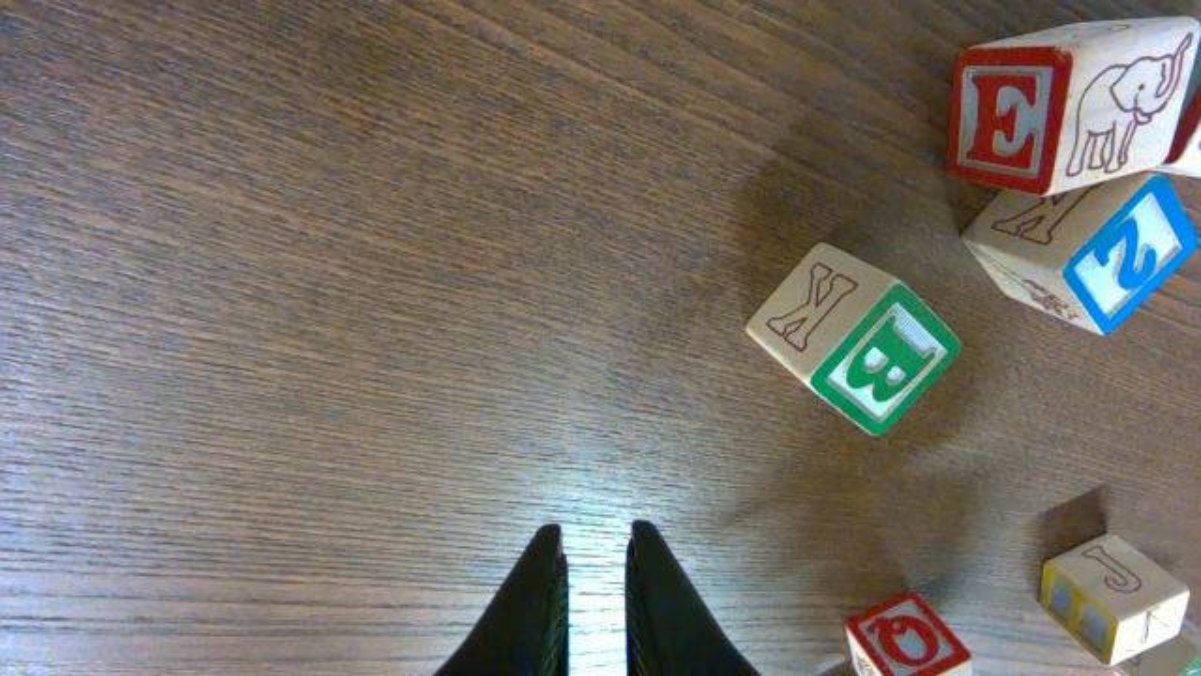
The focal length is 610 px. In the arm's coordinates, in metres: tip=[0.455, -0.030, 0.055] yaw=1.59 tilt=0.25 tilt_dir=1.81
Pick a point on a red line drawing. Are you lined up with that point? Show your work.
Red line drawing: at (1128, 94)
Where the gripper would land: (537, 378)
Gap right in the image ≈ 0.117 m
Gap up in the image ≈ 0.068 m
Image right, in the arm's axes = (cos(yaw), sin(yaw)) = (cos(1.59), sin(1.59)) = (-0.019, 1.000)
Image up, in the arm's axes = (-sin(yaw), cos(yaw)) = (-1.000, -0.019)
Move = gap right × image right + gap up × image up = 0.117 × (-0.019, 1.000) + 0.068 × (-1.000, -0.019) = (-0.070, 0.116) m
Goal = tip + move = (0.455, -0.030) + (-0.070, 0.116) = (0.385, 0.086) m
Length of the move = √((-0.070)² + 0.116²) = 0.135 m
Lined up (within 0.02 m)? 0.135 ≥ 0.02, so no
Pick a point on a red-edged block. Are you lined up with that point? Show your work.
Red-edged block: at (903, 641)
Where the gripper would land: (537, 378)
Gap right in the image ≈ 0.127 m
Gap up in the image ≈ -0.113 m
Image right, in the arm's axes = (cos(yaw), sin(yaw)) = (cos(1.59), sin(1.59)) = (-0.019, 1.000)
Image up, in the arm's axes = (-sin(yaw), cos(yaw)) = (-1.000, -0.019)
Move = gap right × image right + gap up × image up = 0.127 × (-0.019, 1.000) + (-0.113) × (-1.000, -0.019) = (0.111, 0.129) m
Goal = tip + move = (0.455, -0.030) + (0.111, 0.129) = (0.566, 0.099) m
Length of the move = √(0.111² + 0.129²) = 0.170 m
Lined up (within 0.02 m)? 0.170 ≥ 0.02, so no
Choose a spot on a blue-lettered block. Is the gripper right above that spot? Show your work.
Blue-lettered block: at (1078, 250)
Where the gripper would land: (537, 378)
Gap right in the image ≈ 0.120 m
Gap up in the image ≈ 0.035 m
Image right, in the arm's axes = (cos(yaw), sin(yaw)) = (cos(1.59), sin(1.59)) = (-0.019, 1.000)
Image up, in the arm's axes = (-sin(yaw), cos(yaw)) = (-1.000, -0.019)
Move = gap right × image right + gap up × image up = 0.120 × (-0.019, 1.000) + 0.035 × (-1.000, -0.019) = (-0.037, 0.119) m
Goal = tip + move = (0.455, -0.030) + (-0.037, 0.119) = (0.418, 0.089) m
Length of the move = √((-0.037)² + 0.119²) = 0.125 m
Lined up (within 0.02 m)? 0.125 ≥ 0.02, so no
